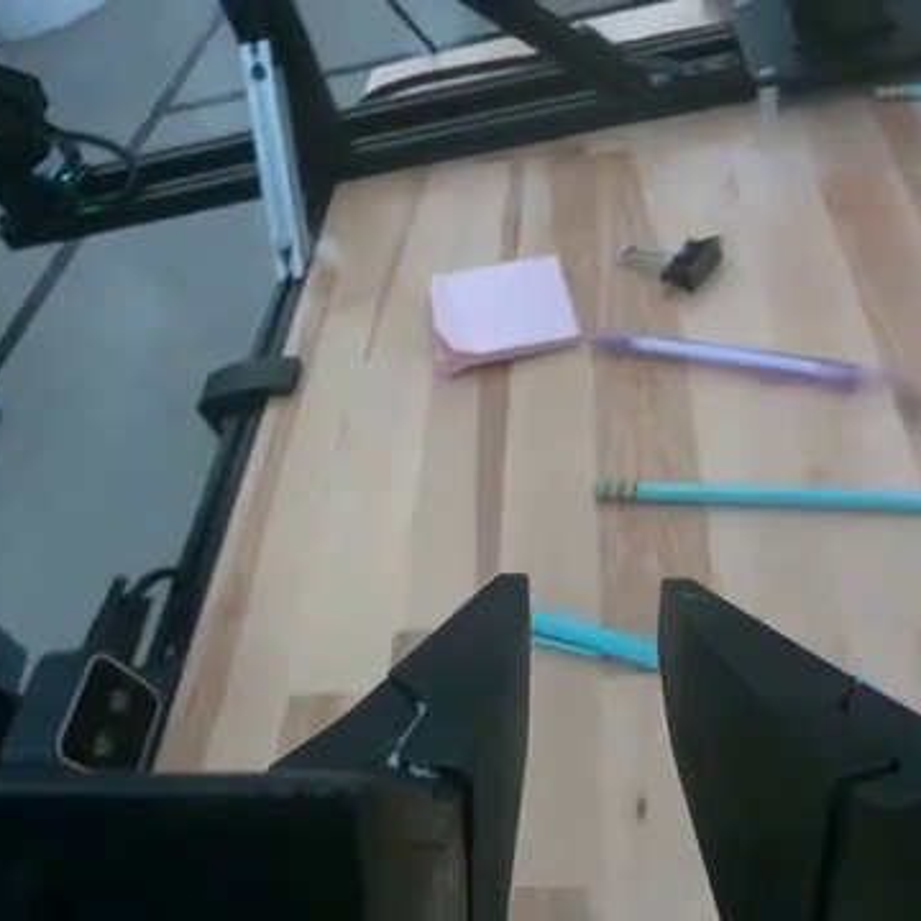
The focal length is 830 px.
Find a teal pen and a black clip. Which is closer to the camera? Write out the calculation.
Teal pen: at (612, 489), depth: about 36.6 cm
Black clip: at (262, 379), depth: about 46.7 cm
Compare the depths: 36.6 < 46.7
Answer: teal pen
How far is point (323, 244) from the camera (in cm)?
55.6
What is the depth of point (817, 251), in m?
0.438
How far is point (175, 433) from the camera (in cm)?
173.7
